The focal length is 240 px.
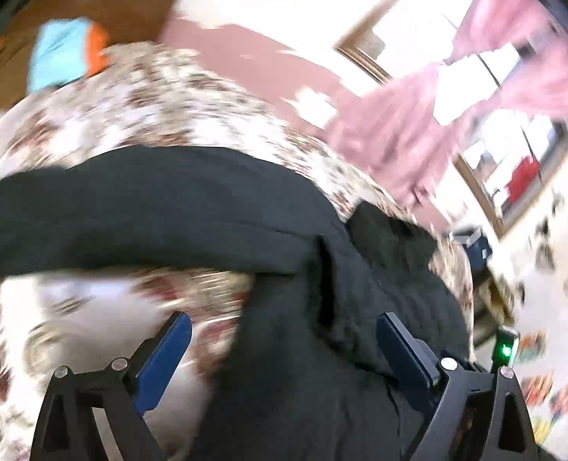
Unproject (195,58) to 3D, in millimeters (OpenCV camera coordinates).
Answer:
(-450, -906, 936)

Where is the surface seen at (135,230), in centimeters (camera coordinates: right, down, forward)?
(-10.3, -0.2, 14.3)

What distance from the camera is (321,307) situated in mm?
220

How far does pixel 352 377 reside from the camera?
191mm

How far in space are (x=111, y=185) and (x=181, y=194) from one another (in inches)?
2.42

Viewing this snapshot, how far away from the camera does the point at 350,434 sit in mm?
135

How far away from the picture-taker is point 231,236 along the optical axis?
18.5 centimetres

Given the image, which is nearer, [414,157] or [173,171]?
[173,171]

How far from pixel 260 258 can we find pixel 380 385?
0.191 metres

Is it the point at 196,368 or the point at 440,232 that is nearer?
the point at 196,368

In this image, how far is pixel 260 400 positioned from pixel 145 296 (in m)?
0.096

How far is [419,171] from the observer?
1072mm

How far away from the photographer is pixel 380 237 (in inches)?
18.13

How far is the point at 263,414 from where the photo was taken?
0.115 metres

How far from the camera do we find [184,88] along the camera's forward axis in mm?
691

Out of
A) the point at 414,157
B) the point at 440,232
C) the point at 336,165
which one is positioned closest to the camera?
the point at 336,165

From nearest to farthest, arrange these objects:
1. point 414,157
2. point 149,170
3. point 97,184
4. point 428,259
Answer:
point 97,184, point 149,170, point 428,259, point 414,157

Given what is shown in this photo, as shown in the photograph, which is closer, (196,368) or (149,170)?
(196,368)

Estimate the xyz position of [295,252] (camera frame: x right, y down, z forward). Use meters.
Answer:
(0.011, 0.021, 0.225)

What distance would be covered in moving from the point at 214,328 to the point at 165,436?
0.269 ft

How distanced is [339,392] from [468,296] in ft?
3.593

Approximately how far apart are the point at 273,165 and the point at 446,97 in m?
1.253

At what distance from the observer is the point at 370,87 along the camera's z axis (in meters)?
0.957
